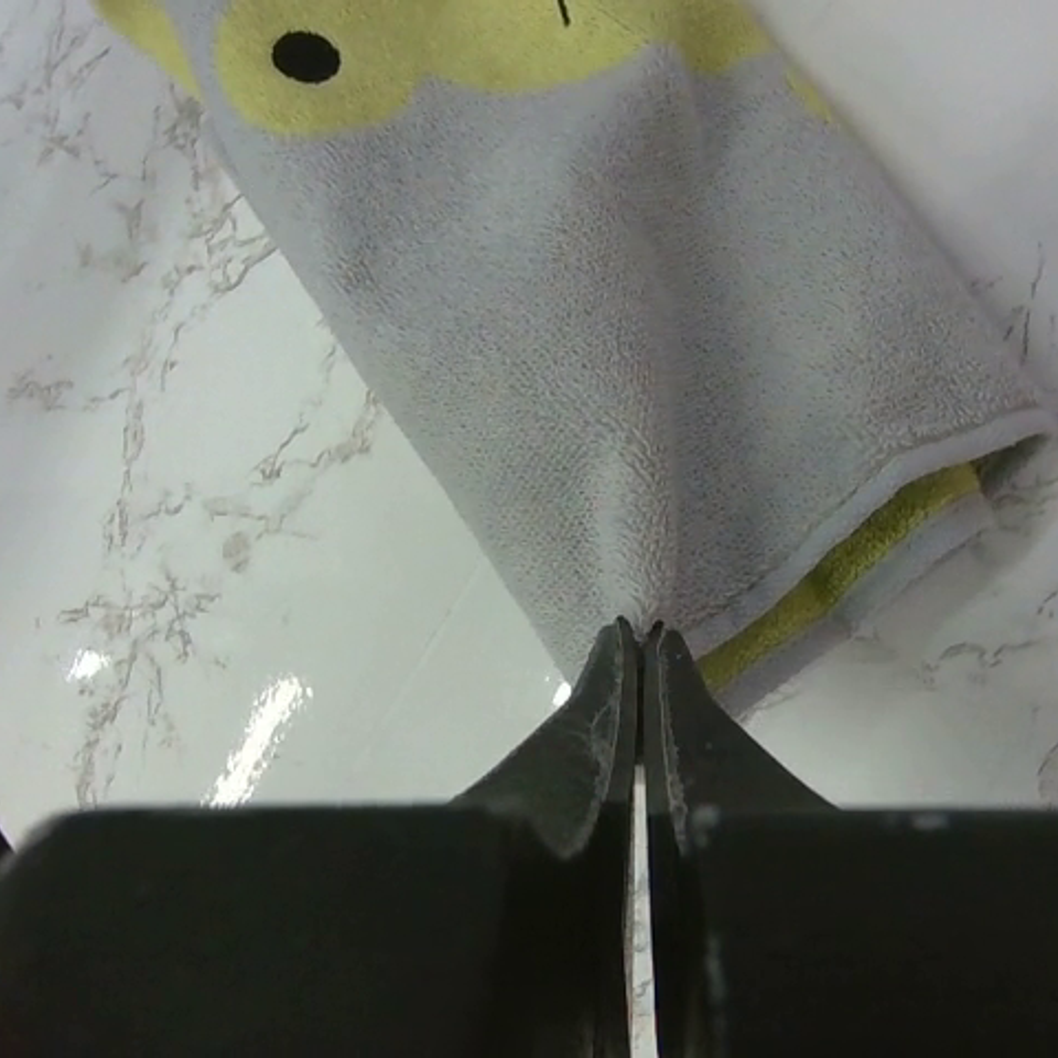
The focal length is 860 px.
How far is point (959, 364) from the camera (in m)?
0.172
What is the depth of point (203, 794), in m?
0.288
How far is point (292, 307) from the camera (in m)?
0.272
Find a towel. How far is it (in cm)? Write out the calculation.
Location: (686, 362)
Opposite edges: (371, 387), (808, 82)
Span in the image = sqrt((808 - 371)**2 + (387 - 82)**2) = 533 px
Real span ~ 12.1 cm
Distance from the camera = focal length * real span / span in the image = 860 * 12.1 / 533 = 19.5 cm
